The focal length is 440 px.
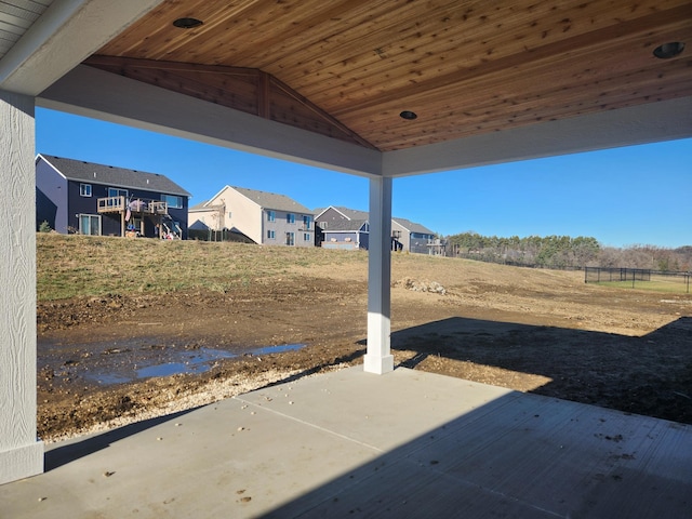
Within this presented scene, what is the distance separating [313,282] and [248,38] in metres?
15.7

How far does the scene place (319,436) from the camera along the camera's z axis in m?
3.75

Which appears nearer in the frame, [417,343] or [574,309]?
[417,343]

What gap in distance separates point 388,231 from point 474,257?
37.2 metres

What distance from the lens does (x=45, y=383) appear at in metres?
5.77

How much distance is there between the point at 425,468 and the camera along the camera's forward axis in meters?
3.19

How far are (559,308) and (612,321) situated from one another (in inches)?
116

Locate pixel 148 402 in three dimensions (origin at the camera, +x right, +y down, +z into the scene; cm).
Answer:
(-224, 163, 502)

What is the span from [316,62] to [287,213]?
34.8m

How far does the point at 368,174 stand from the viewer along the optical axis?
17.7ft

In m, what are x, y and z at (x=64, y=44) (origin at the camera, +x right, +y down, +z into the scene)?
(-1.36, -1.03, 2.13)

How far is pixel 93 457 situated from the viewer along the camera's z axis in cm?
324

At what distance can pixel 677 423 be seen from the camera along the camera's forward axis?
4195mm

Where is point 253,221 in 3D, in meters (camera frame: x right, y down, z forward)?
(-7.57, -3.14, 36.19)

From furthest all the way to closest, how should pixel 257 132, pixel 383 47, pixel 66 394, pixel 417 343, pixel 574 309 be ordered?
1. pixel 574 309
2. pixel 417 343
3. pixel 66 394
4. pixel 257 132
5. pixel 383 47

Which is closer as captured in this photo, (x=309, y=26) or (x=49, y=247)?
(x=309, y=26)

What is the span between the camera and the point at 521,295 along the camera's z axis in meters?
19.7

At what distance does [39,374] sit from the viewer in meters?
6.16

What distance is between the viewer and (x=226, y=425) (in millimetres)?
3959

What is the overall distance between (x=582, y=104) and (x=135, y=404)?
5420 mm

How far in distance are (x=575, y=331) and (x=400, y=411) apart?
26.3 ft

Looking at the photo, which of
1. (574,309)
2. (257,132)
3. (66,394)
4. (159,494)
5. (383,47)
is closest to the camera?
(159,494)
